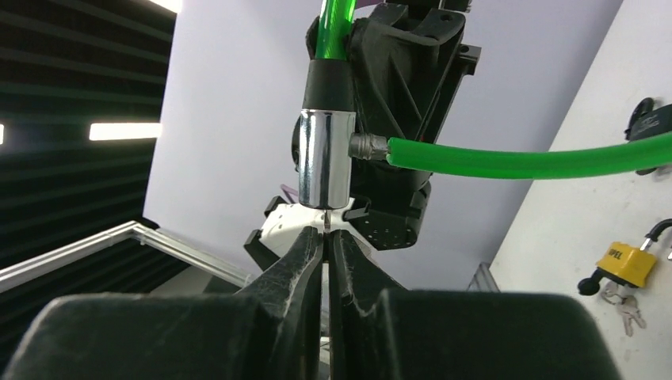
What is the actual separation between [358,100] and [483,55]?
2.290 feet

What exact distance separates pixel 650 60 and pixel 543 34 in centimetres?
25.3

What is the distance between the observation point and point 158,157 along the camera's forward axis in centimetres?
95.2

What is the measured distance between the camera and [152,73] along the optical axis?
11.292 ft

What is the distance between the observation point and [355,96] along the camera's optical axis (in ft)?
0.468

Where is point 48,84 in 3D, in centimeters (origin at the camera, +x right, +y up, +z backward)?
(-215.9, 79.8, -257.5)

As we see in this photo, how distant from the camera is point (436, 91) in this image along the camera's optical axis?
20.0cm

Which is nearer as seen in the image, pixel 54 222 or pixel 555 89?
pixel 555 89

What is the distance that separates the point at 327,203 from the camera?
5.48 inches

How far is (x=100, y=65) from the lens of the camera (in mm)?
2896

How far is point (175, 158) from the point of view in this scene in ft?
3.082

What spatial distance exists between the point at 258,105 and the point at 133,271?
12.863ft

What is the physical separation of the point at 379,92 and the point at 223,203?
2.739 feet

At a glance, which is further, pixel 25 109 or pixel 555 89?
pixel 25 109

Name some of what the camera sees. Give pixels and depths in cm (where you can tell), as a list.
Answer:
- chrome lock cylinder (325,158): 13.5 cm
- padlock (626,261): 34.8 cm
- thin key (326,222)

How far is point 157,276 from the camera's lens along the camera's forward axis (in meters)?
4.310

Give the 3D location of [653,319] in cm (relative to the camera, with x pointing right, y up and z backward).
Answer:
(30.5, -12.4, -32.4)

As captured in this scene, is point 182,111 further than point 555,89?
Yes
